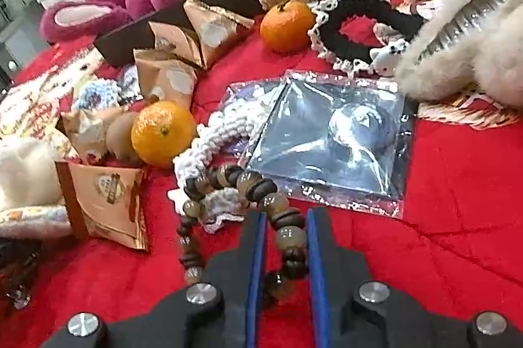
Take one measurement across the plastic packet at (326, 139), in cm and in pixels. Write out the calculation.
Physical span: about 7.1 cm
Endpoints: (261, 130), (409, 151)
Apparent span = sqrt((409 - 261)^2 + (151 - 130)^2) = 149 px
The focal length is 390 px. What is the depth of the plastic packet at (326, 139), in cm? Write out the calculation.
Distance = focal length * physical span / apparent span = 390 * 7.1 / 149 = 18.6 cm
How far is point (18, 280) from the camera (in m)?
0.194
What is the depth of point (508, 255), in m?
0.112
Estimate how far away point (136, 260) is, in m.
0.181
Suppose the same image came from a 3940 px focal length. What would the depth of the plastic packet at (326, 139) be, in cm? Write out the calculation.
Distance = focal length * physical span / apparent span = 3940 * 7.1 / 149 = 187.7 cm
